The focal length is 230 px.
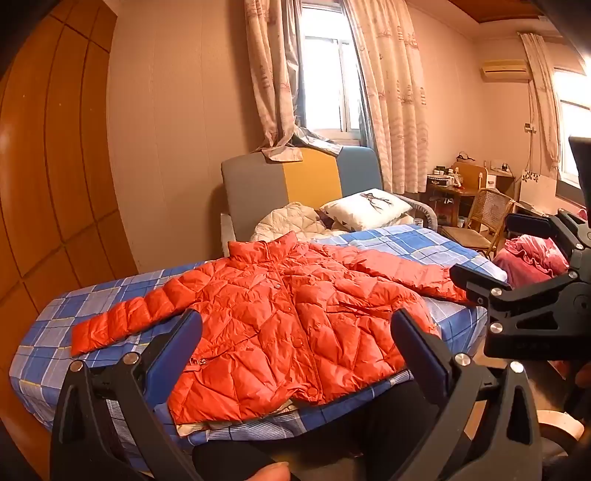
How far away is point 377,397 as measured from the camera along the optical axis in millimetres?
333

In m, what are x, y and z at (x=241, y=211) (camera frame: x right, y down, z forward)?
(-0.326, -0.225, 1.345)

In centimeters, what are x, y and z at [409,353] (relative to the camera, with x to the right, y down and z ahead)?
(5.7, 5.3, 9.5)

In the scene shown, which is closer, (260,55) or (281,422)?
(281,422)

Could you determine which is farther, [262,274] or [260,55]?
[260,55]

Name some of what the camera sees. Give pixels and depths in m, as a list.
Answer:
- bed (435, 244): 0.779 m
- pillow (366, 209): 1.205 m
- headboard (295, 178): 1.415 m
- jacket (288, 322): 0.437 m
- chair (484, 221): 1.255 m
- quilt (288, 221): 1.264 m

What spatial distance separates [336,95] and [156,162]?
151.0 centimetres

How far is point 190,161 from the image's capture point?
1.44 metres

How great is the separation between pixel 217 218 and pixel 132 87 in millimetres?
1293

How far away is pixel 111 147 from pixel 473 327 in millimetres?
2192

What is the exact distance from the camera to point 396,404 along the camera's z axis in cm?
30.1

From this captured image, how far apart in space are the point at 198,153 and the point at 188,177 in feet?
0.63

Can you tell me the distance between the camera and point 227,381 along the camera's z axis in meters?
0.32

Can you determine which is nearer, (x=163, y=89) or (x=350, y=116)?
(x=163, y=89)

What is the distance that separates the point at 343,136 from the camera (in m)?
1.71

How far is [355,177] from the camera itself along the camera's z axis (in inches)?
60.35

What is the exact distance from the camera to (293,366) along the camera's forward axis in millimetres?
349

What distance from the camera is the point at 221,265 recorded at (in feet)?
2.27
